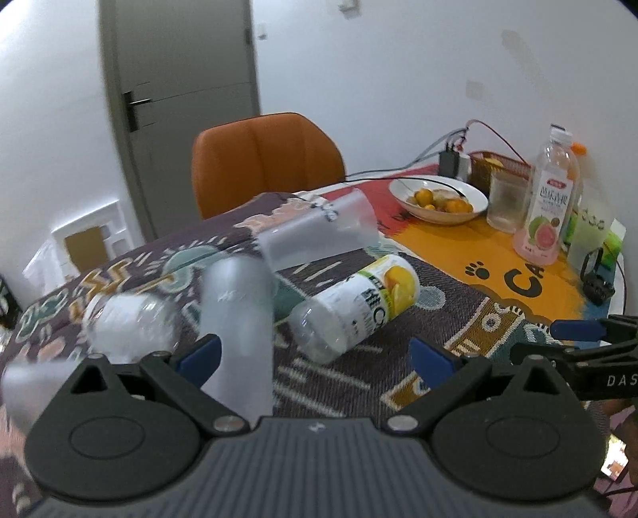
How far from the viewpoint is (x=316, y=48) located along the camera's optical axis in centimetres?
103.3

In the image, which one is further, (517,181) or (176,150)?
(176,150)

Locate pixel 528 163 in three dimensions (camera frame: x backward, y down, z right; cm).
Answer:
(-60.4, -27.4, 56.4)

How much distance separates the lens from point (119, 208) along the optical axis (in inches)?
53.00

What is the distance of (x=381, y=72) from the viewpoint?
33.88 inches

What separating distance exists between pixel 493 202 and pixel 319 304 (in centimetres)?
41.8

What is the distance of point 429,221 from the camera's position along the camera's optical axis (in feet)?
1.69

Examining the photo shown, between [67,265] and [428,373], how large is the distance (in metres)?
1.74

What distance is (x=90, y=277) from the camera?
41.4 cm

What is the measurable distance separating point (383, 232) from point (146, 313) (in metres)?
0.38

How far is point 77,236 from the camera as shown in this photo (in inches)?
47.67

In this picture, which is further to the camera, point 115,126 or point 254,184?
point 115,126

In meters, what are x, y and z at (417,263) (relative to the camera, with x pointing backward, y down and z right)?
(-0.361, -0.005, 0.127)

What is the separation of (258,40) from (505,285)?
1.74m

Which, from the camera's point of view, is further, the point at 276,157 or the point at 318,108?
the point at 318,108

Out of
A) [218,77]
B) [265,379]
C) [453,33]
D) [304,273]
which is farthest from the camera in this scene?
[218,77]

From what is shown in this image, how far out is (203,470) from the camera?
0.140 ft

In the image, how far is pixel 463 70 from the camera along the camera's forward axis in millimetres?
626

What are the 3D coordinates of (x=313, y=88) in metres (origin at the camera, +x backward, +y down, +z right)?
(-1.172, -0.810, -0.014)

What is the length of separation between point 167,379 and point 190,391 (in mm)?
11

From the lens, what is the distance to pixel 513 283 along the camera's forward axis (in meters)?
0.36

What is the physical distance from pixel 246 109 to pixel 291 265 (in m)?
1.54

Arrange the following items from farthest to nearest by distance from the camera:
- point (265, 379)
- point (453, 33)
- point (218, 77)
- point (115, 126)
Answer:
point (218, 77) → point (115, 126) → point (453, 33) → point (265, 379)
